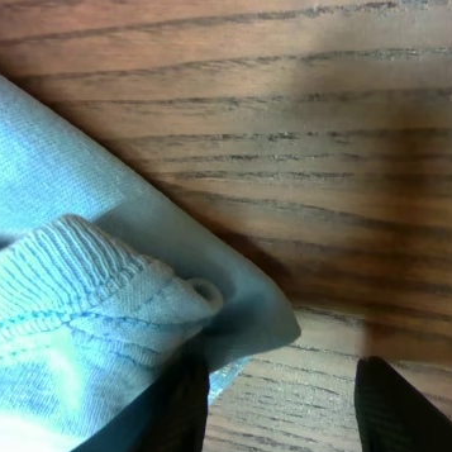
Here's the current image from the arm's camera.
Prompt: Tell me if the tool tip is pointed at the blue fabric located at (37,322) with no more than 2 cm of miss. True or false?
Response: false

